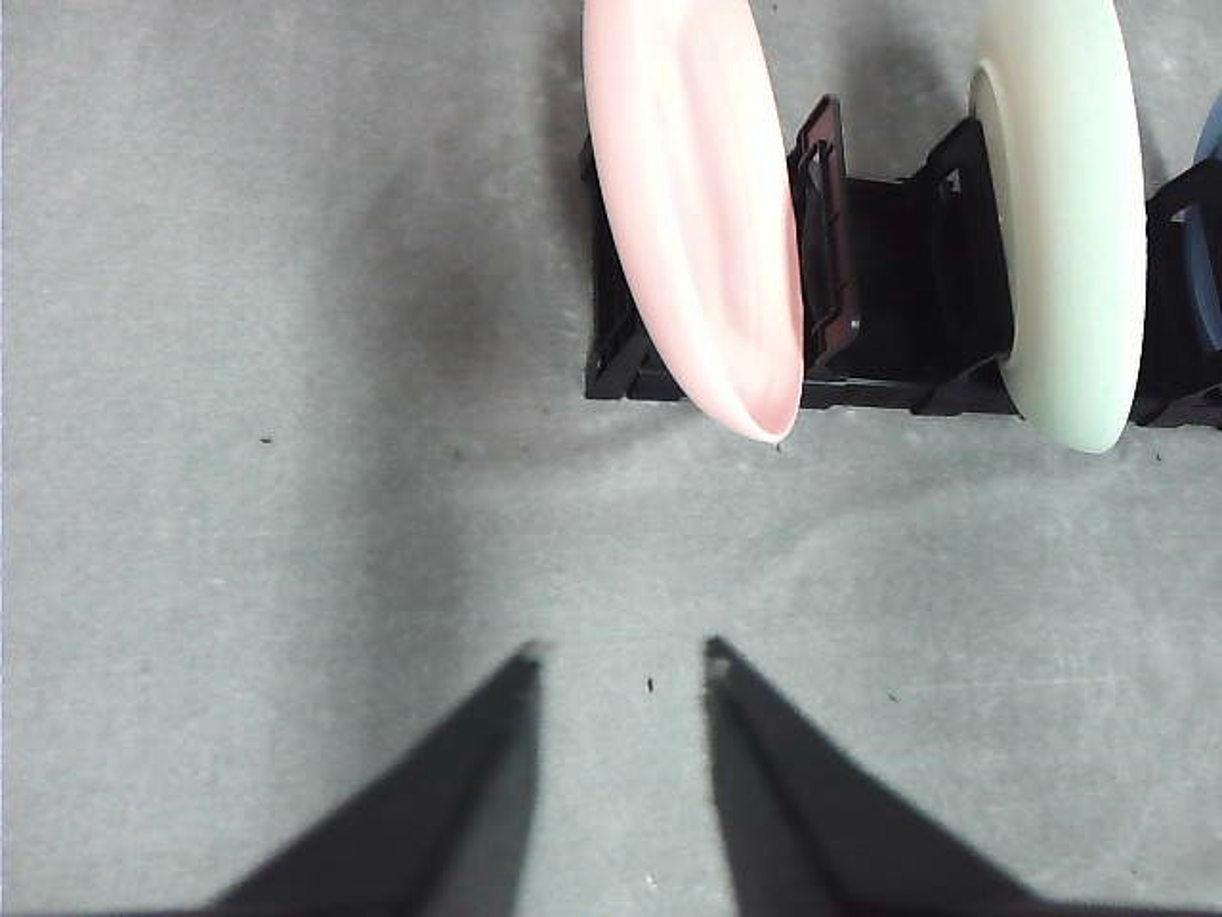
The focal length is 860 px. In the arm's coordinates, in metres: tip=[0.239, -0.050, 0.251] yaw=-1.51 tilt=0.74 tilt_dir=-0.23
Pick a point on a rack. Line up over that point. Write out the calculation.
Rack: at (886, 287)
Spot straight below the gripper: (479, 731)
Error right in the picture ≈ 0.184 m
Error up in the picture ≈ 0.206 m
Picture right, in the arm's axes = (cos(yaw), sin(yaw)) = (cos(-1.51), sin(-1.51)) = (0.061, -0.998)
Picture up, in the arm's axes = (-sin(yaw), cos(yaw)) = (0.998, 0.061)
Move = error right × picture right + error up × picture up = 0.184 × (0.061, -0.998) + 0.206 × (0.998, 0.061) = (0.217, -0.171) m
Goal = tip + move = (0.239, -0.050) + (0.217, -0.171) = (0.456, -0.221) m
Distance to move = √(0.217² + (-0.171)²) = 0.276 m
Lined up before moving (within 0.02 m)? 0.276 ≥ 0.02, so no
